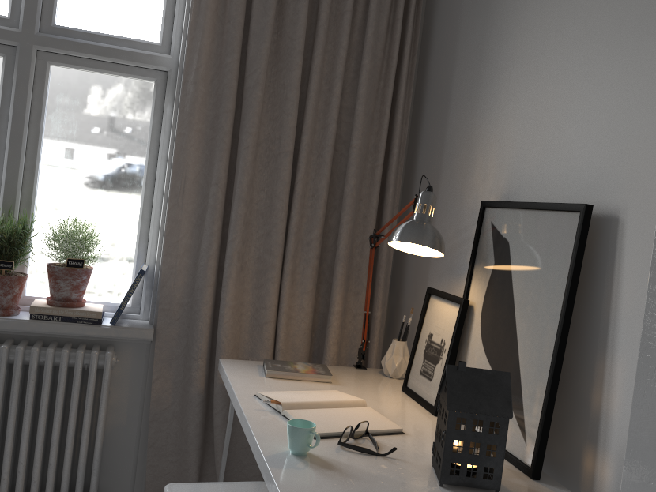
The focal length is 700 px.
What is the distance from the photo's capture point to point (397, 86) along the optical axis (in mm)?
2615

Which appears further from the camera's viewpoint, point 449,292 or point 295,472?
point 449,292

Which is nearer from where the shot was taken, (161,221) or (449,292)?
(449,292)

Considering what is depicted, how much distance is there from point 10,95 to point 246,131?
85cm

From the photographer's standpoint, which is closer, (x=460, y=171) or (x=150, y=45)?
(x=460, y=171)

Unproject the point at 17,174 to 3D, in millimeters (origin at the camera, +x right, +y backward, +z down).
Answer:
(-1092, -2466, -251)

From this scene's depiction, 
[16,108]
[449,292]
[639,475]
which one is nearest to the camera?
[639,475]

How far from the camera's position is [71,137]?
2549 mm

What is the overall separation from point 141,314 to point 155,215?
14.7 inches

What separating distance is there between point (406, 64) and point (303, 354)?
114cm

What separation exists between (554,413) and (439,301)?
56 centimetres

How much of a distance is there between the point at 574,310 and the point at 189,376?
1.40 m

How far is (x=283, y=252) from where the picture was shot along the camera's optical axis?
2.52 metres

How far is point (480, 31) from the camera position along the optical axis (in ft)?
7.34

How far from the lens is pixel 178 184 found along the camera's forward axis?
2451 mm

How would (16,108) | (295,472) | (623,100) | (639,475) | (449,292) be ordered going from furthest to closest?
(16,108) → (449,292) → (623,100) → (295,472) → (639,475)

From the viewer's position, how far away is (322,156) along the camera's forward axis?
2549mm

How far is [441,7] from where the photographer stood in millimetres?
2571

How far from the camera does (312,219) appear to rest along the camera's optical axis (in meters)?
2.55

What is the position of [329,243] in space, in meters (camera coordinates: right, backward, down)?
(0.00, -2.63, -0.01)

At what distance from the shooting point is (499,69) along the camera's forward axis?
2086 millimetres

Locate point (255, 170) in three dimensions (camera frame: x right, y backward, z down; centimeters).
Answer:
(-26, -250, -27)

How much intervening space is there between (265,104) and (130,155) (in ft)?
1.79
